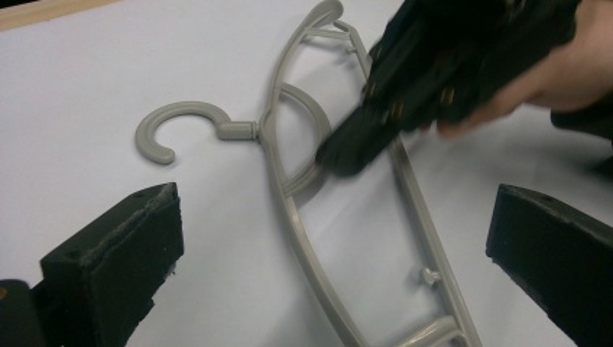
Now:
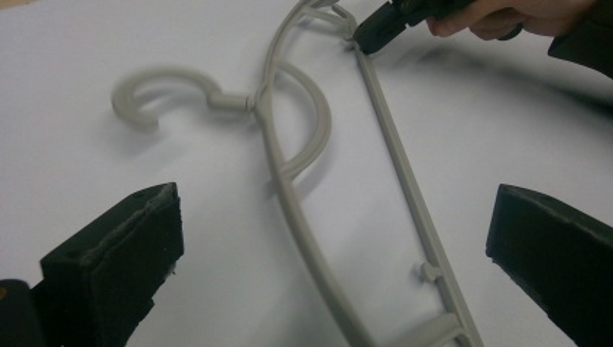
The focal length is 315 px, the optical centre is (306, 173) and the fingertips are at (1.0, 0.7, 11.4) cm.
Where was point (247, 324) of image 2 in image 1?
[251, 326]
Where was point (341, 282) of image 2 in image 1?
[335, 285]
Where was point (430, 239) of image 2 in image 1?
[430, 243]
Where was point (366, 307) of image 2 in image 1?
[360, 309]
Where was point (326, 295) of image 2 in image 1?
[320, 297]
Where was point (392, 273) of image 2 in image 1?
[388, 277]
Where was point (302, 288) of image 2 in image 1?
[301, 291]
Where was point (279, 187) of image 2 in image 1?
[280, 202]
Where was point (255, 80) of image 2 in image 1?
[260, 104]
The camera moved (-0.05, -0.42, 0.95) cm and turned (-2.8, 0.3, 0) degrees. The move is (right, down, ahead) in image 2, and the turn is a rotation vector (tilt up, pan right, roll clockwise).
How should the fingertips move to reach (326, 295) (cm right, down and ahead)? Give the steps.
Match in image 1: (320, 297)
Lens distortion: small
Corrected for the turn = (320, 297) rotated by (2.8, -0.3, 0) degrees = (318, 280)
Parallax in y = 280 - 295 = -15 px
Pixels from centre = 280 - 173 = 107 px
Depth = (focal length * move down - pixels from centre * move ahead) / parallax = (315 * (-0.42) - 107 * 0.95) / (-15) = (-132.3 - 101.65) / (-15) = -233.95 / (-15) = 15.6 cm
Right of the camera = (x - centre x) * depth / focal length = (326 - 306) * 15.6 / 315 = 1.0 cm
Down from the camera = (y - centre y) * depth / focal length = (295 - 173) * 15.6 / 315 = 6.0 cm
From the fingertips = (right, down, depth) - fingertips = (1.0, 6.0, 15.6) - (1.0, 0.7, 11.4) = (0.0, 5.3, 4.2) cm
Between the fingers? no
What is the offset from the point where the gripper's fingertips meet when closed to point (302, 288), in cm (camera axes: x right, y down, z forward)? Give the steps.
Match in image 1: (301, 291)
Lens distortion: small
Corrected for the turn = (301, 291) rotated by (2.8, -0.3, 0) degrees = (299, 274)
Parallax in y = 274 - 288 = -14 px
Pixels from centre = 274 - 173 = 101 px
Depth = (focal length * move down - pixels from centre * move ahead) / parallax = (315 * (-0.42) - 101 * 0.95) / (-14) = (-132.3 - 95.95) / (-14) = -228.25 / (-14) = 16.3 cm
Right of the camera = (x - centre x) * depth / focal length = (302 - 306) * 16.3 / 315 = -0.2 cm
Down from the camera = (y - centre y) * depth / focal length = (288 - 173) * 16.3 / 315 = 6.0 cm
From the fingertips = (right, down, depth) - fingertips = (-0.2, 6.0, 16.3) - (1.0, 0.7, 11.4) = (-1.2, 5.3, 4.9) cm
Between the fingers? no
